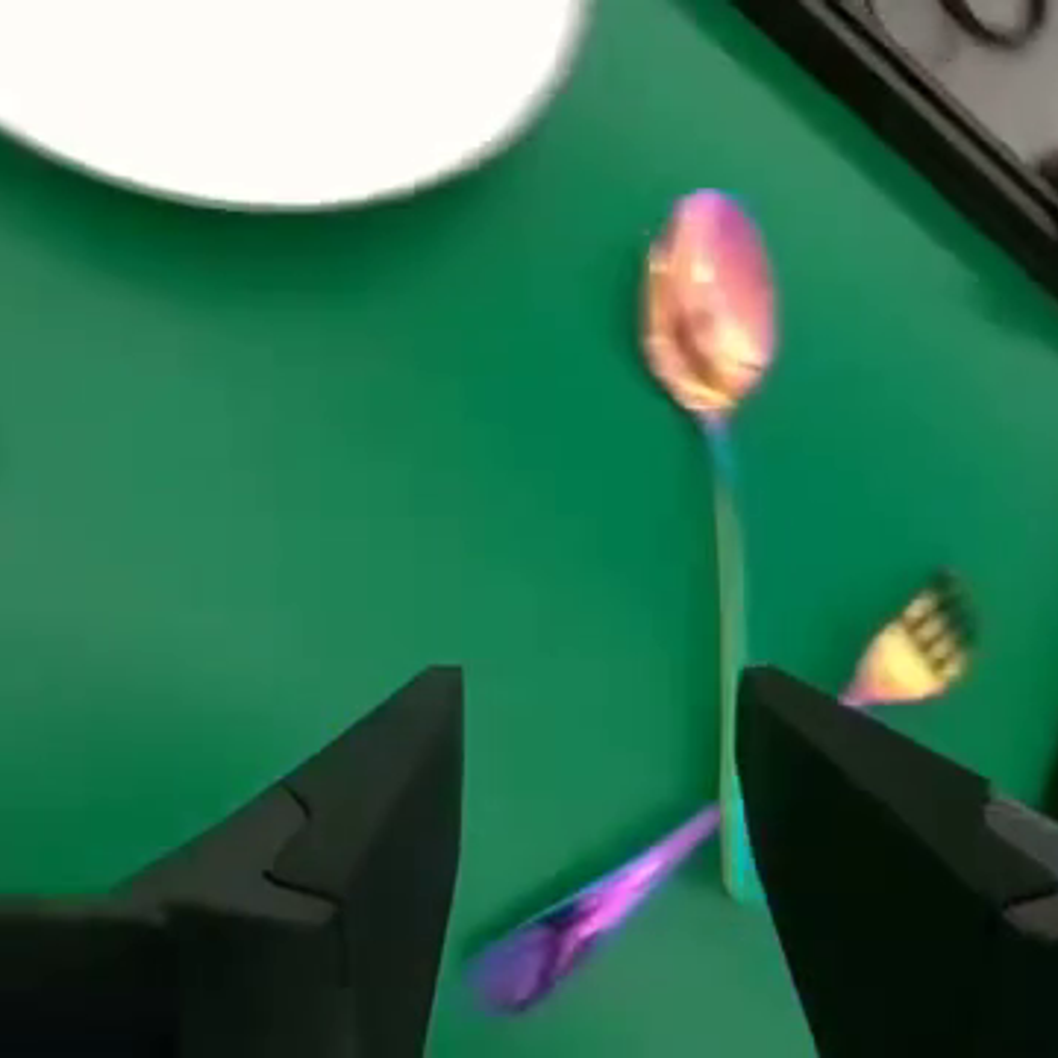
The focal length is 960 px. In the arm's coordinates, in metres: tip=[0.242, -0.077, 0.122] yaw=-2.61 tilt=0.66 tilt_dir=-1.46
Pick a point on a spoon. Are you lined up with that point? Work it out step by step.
Spoon: at (706, 327)
Going straight down, the gripper lands at: (390, 730)
Gap right in the picture ≈ 0.088 m
Gap up in the picture ≈ 0.116 m
Picture right, in the arm's axes = (cos(yaw), sin(yaw)) = (cos(-2.61), sin(-2.61)) = (-0.862, -0.507)
Picture up, in the arm's axes = (-sin(yaw), cos(yaw)) = (0.507, -0.862)
Move = gap right × picture right + gap up × picture up = 0.088 × (-0.862, -0.507) + 0.116 × (0.507, -0.862) = (-0.017, -0.145) m
New position = tip + move = (0.242, -0.077) + (-0.017, -0.145) = (0.225, -0.222) m
Distance to move = √((-0.017)² + (-0.145)²) = 0.146 m
Lined up (within 0.02 m)? 0.146 ≥ 0.02, so no
